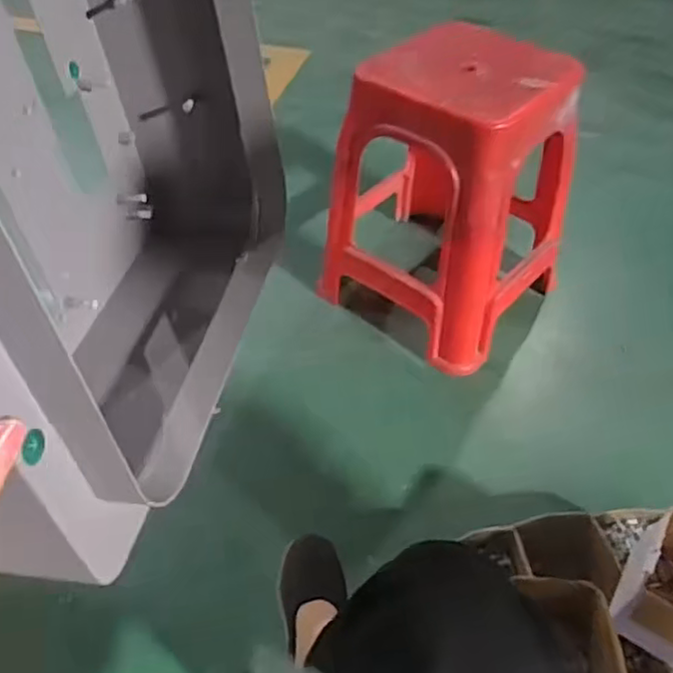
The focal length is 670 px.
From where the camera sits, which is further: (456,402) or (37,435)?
(456,402)

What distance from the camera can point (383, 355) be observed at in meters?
1.38

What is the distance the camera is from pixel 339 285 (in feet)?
4.51

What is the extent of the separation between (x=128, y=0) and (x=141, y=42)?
2.9 cm

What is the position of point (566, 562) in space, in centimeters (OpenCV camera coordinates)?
(32.7, 32.2, 95.6)

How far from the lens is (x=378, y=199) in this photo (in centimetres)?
157.2

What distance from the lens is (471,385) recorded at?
4.275 feet

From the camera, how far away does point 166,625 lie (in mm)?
923

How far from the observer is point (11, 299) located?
429 mm

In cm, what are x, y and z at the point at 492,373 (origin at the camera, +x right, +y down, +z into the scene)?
(30.3, 7.3, 130.1)

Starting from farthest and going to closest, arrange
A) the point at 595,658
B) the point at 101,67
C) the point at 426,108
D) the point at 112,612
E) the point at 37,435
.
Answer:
the point at 426,108 > the point at 112,612 > the point at 595,658 > the point at 101,67 > the point at 37,435

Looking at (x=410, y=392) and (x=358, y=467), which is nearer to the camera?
(x=358, y=467)

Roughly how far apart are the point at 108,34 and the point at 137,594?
28.87 inches

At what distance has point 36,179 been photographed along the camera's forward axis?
1.451 feet

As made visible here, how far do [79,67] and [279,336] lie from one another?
38.82 inches

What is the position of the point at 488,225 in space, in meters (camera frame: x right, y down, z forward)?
(0.250, -0.183, 1.104)

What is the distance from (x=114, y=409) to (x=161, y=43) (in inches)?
10.86

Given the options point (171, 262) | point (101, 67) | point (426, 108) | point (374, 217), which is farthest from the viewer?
point (374, 217)

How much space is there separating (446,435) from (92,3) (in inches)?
40.42

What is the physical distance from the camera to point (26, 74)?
16.92 inches

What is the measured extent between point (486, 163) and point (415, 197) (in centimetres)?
49.1

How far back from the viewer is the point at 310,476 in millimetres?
1158

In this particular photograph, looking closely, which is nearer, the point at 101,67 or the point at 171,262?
the point at 101,67
